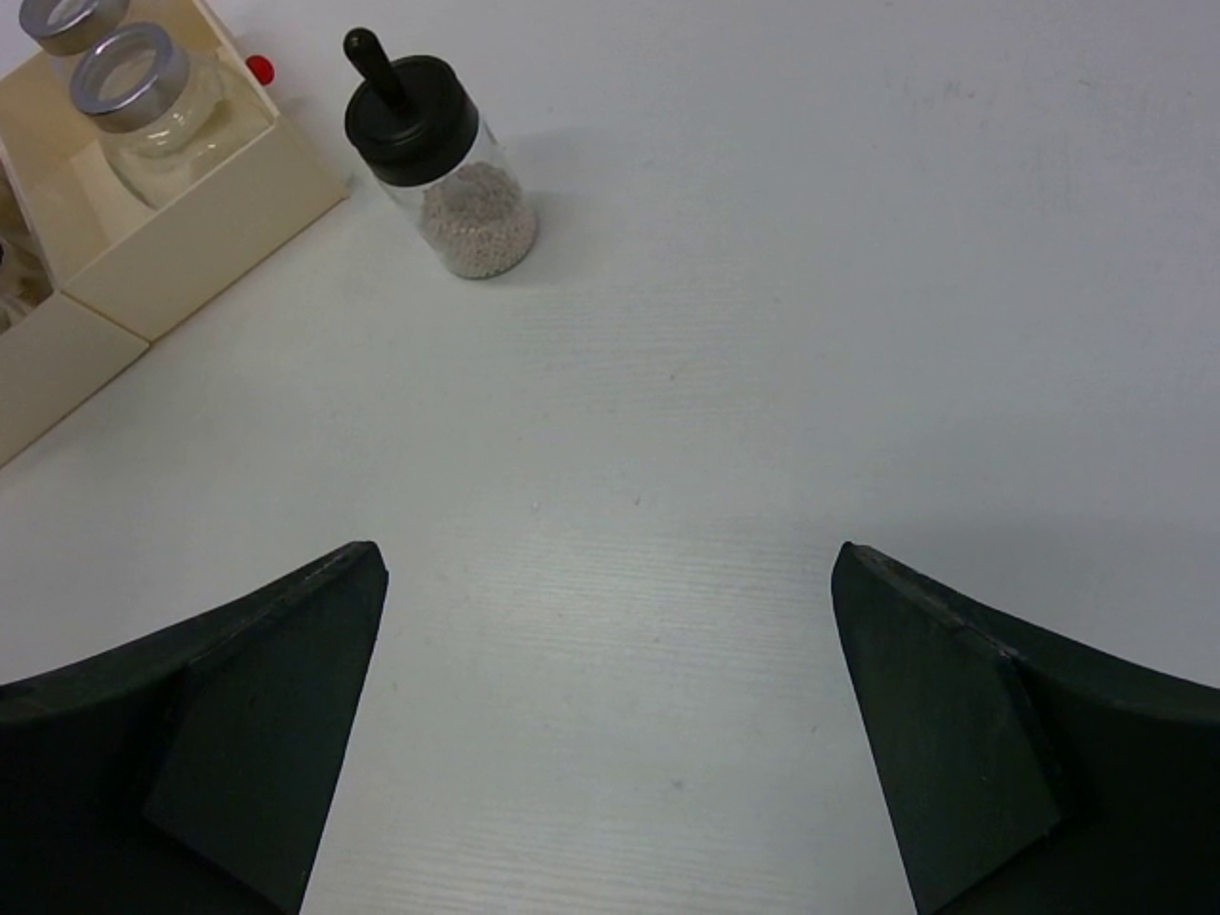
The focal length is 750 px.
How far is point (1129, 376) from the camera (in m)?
0.33
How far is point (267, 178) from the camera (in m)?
0.45
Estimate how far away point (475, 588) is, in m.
0.38
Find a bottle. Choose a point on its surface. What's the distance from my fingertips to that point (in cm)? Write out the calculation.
Where the fingertips would meet: pixel (603, 559), depth ≈ 14.9 cm
Bottle: pixel (412, 122), depth ≈ 34.8 cm
Ahead = object depth - fingertip depth = 34.8 - 14.9 = 19.9 cm
Right of the fingertips ≈ -8.9 cm
Down from the fingertips ≈ -17.5 cm
Distance = √(ahead² + right² + down²) = √(19.9² + (-8.9)² + (-17.5)²) = 28.0 cm
